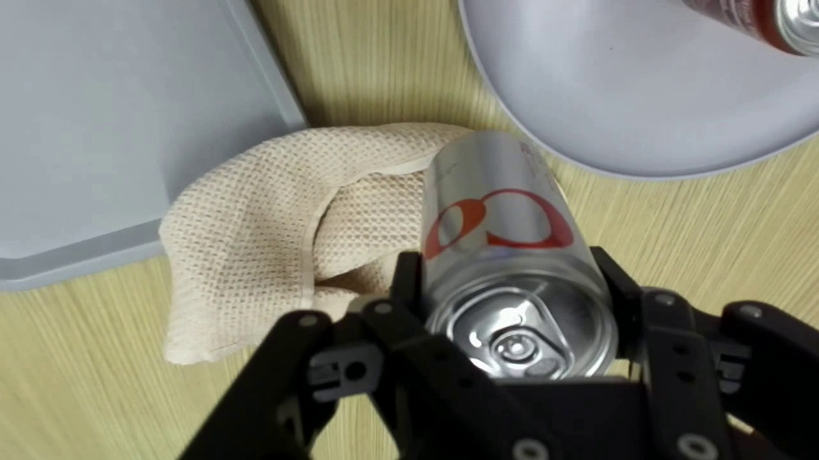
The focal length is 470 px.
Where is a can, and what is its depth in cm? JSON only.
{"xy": [516, 291], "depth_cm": 12.7}
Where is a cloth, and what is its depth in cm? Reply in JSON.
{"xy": [288, 229], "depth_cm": 30.2}
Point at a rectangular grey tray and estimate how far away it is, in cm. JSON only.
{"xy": [146, 91], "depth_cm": 27.3}
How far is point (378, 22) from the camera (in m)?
0.254
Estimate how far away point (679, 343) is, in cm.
9.4
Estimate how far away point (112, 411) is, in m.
0.467
